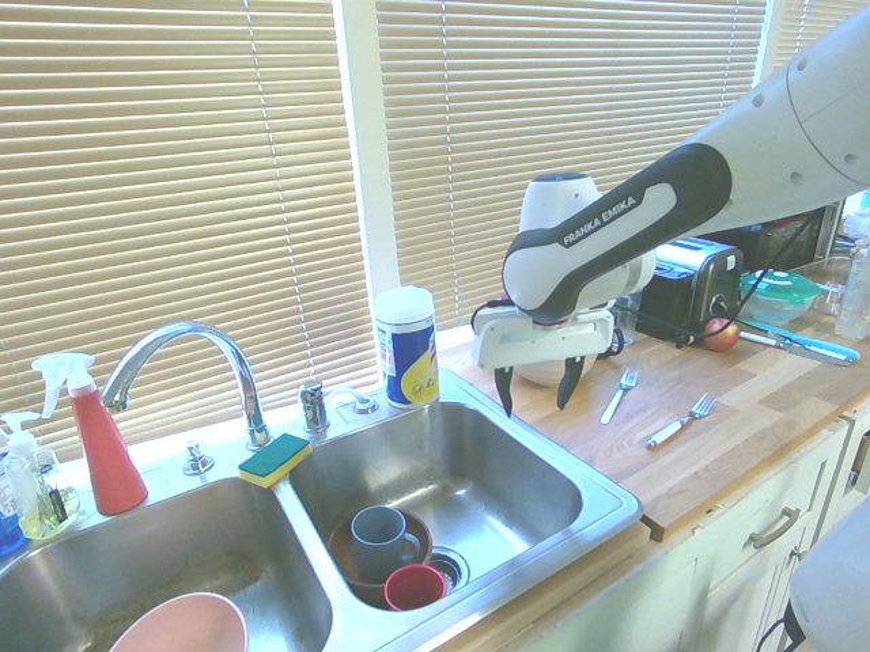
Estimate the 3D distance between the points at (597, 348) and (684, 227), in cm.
35.3
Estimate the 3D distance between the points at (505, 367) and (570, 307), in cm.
21.6
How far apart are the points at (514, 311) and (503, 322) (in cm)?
2.5
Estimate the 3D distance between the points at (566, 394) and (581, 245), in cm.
35.6
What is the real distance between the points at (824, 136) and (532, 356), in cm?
43.4
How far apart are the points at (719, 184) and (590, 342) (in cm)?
37.7
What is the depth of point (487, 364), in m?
0.73
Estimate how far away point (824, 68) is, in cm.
35.7
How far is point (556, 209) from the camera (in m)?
0.63
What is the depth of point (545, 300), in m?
0.54
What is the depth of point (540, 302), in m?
0.55
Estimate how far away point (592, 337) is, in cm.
75.2
